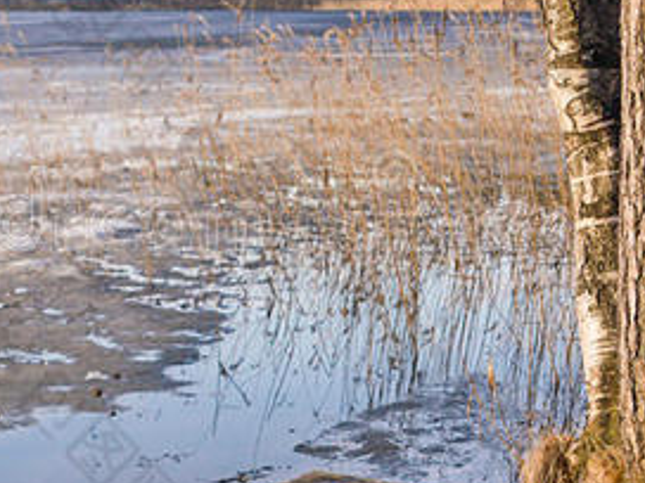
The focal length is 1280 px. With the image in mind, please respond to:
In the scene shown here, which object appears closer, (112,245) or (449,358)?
(449,358)

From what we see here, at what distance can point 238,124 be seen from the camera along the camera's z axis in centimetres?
1596

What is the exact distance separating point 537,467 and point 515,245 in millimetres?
3927

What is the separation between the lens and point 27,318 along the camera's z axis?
317 inches

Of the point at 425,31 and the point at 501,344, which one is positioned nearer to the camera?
the point at 501,344

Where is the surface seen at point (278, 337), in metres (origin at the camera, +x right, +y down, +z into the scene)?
(-0.26, 0.57, 7.66)

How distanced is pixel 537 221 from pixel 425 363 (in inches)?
92.1

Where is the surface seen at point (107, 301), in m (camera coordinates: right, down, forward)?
(-1.42, 0.40, 8.44)

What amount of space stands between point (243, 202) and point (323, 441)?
5.72 meters

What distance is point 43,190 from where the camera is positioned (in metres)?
12.4

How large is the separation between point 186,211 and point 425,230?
249 centimetres

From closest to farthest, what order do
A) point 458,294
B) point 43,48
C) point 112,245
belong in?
point 458,294 → point 112,245 → point 43,48

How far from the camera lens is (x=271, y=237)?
10028 mm

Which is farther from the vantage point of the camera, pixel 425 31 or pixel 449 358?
pixel 425 31

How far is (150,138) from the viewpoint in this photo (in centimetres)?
1587

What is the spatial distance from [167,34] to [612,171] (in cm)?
3811

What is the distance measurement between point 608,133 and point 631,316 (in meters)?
0.73

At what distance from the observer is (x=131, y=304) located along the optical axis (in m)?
8.38

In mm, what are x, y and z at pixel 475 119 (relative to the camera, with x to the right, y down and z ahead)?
(1119, -896, 9373)

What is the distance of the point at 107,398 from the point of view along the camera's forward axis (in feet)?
21.6

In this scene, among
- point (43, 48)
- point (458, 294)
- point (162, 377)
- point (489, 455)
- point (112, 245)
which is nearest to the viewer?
point (489, 455)

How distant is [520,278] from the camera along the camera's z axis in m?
8.32

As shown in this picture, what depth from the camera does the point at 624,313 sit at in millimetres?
3852
